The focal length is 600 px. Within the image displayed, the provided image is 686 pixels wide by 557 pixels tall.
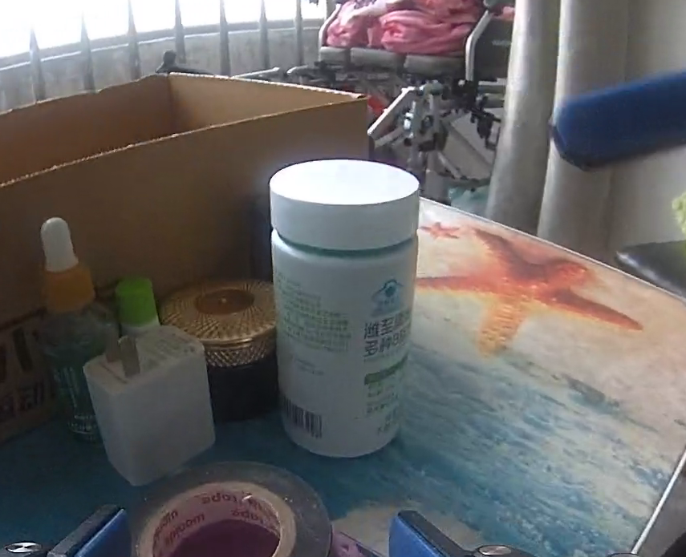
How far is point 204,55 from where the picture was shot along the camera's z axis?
5.341 feet

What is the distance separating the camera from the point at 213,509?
0.142 meters

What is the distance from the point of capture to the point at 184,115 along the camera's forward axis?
0.418 m

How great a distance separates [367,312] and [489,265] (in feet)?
0.660

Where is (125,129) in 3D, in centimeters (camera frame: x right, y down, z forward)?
(-15.3, -11.3, 40.6)

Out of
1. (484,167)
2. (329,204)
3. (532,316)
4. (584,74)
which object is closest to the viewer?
(329,204)

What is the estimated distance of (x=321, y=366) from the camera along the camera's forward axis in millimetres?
201

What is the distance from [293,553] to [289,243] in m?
0.099

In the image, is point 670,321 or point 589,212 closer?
point 670,321

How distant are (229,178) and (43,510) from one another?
15.4cm

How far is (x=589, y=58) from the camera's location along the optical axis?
946 millimetres

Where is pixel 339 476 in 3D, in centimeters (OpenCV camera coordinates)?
(0.0, 7.2, 20.9)

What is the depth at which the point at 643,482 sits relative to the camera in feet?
0.682

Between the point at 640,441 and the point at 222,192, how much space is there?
0.208m

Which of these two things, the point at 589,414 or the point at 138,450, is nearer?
the point at 138,450

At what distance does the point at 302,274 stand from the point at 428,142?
1.030 metres

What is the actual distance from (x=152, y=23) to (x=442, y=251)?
1.431m

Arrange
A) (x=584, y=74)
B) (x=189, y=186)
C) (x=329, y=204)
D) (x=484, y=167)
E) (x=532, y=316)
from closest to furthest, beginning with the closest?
(x=329, y=204), (x=189, y=186), (x=532, y=316), (x=584, y=74), (x=484, y=167)

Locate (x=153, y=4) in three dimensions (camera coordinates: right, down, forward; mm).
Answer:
(-490, -777, 1478)

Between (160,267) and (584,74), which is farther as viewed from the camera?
(584,74)

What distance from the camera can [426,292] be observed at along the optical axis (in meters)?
0.338

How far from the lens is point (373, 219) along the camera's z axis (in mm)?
179

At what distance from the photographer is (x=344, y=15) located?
1.300 meters
